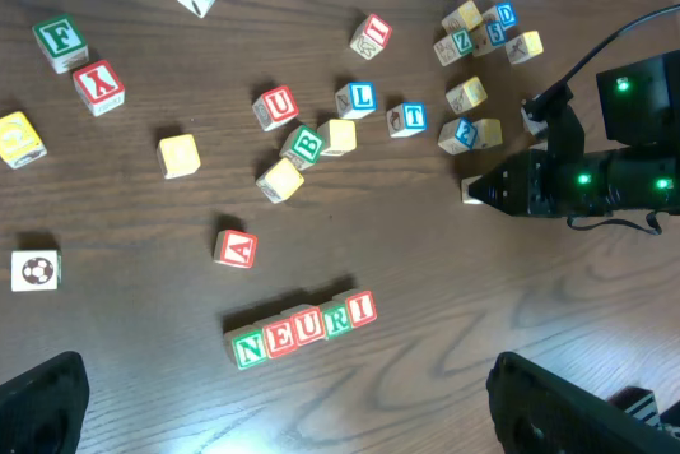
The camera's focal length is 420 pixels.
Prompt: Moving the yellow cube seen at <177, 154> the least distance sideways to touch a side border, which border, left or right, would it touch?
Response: left

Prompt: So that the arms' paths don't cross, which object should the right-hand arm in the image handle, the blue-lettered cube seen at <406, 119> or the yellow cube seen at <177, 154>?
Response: the blue-lettered cube

